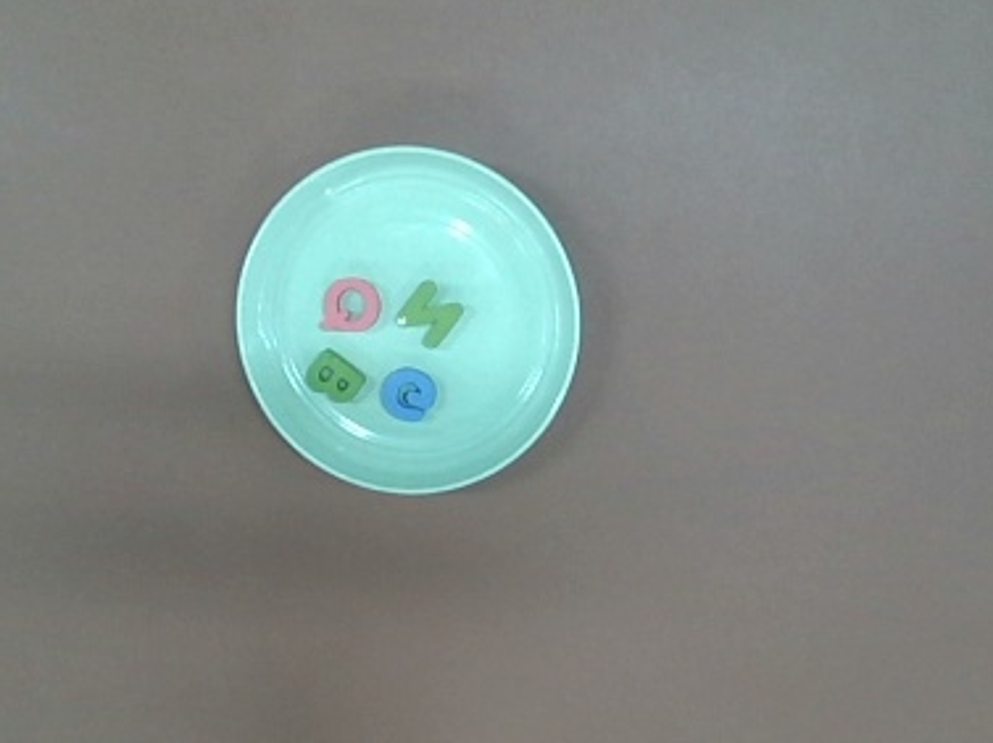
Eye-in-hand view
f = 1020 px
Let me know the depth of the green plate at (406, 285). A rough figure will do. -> The green plate at (406, 285) has a depth from the camera of 24 in.
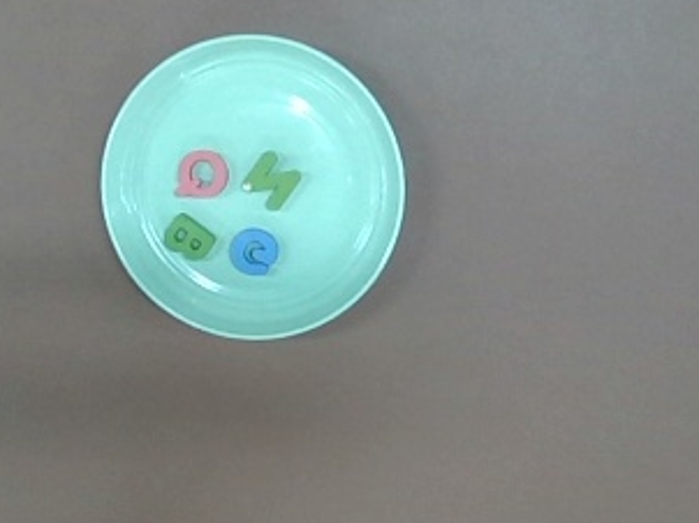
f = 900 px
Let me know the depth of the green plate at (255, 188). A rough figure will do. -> The green plate at (255, 188) has a depth from the camera of 24 in.
